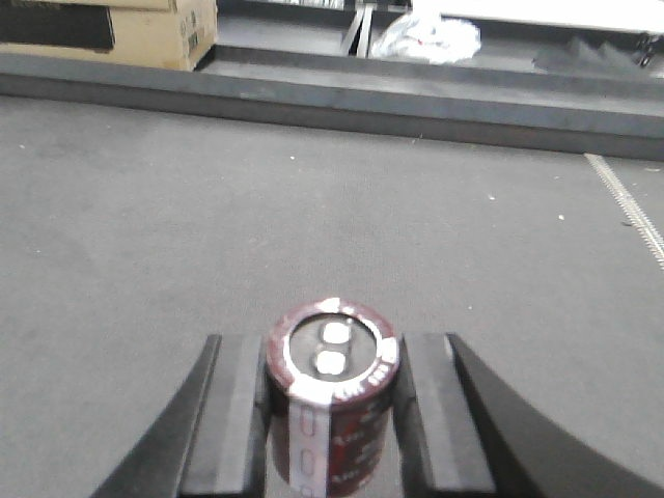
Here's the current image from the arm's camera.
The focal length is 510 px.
**Given the spot at pixel x=385, y=70 and the spot at pixel x=82, y=102, return the one closer to the camera.**
the spot at pixel x=82, y=102

**Who's farther from the camera here, the spot at pixel x=140, y=222 or the spot at pixel x=337, y=329?**
the spot at pixel x=140, y=222

**In terms of depth, which comes first from the camera: the spot at pixel x=208, y=206 or the spot at pixel x=344, y=283?**
the spot at pixel x=344, y=283

**what is distance of the spot at pixel x=552, y=253 to the camera**
approx. 63.9 centimetres

**Distance between the spot at pixel x=344, y=283 and the spot at pixel x=385, y=70 please**
approx. 65.1 centimetres

**Measure the spot at pixel x=208, y=206 to the spot at pixel x=140, y=222, straight line.**
approx. 8.6 centimetres

**Please determine how far apart the spot at pixel x=82, y=102 and the spot at pixel x=552, y=253 are.**
approx. 80.0 centimetres

